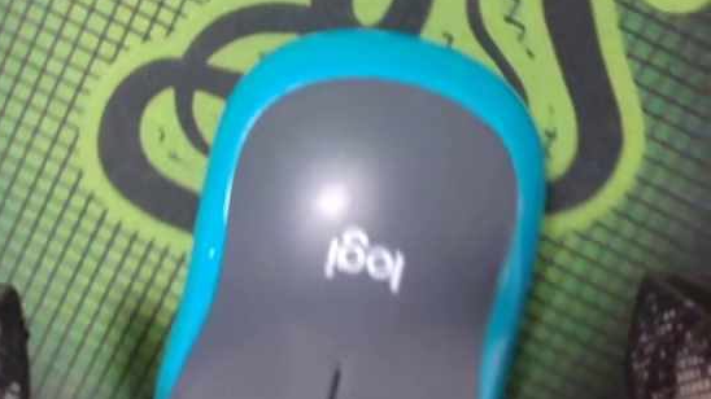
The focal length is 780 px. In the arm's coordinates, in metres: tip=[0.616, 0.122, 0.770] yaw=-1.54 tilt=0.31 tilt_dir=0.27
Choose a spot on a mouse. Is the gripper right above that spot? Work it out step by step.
Mouse: at (360, 266)
Spot straight below the gripper: (323, 338)
Offset right in the image ≈ 0.006 m
Offset up in the image ≈ 0.012 m
Image right, in the arm's axes = (cos(yaw), sin(yaw)) = (cos(-1.54), sin(-1.54)) = (0.031, -1.000)
Image up, in the arm's axes = (-sin(yaw), cos(yaw)) = (1.000, 0.031)
Move = offset right × image right + offset up × image up = 0.006 × (0.031, -1.000) + 0.012 × (1.000, 0.031) = (0.012, -0.006) m
New position = tip + move = (0.616, 0.122) + (0.012, -0.006) = (0.628, 0.116) m
Distance to move = √(0.012² + (-0.006)²) = 0.013 m
Lined up (within 0.02 m)? 0.013 < 0.02, so yes
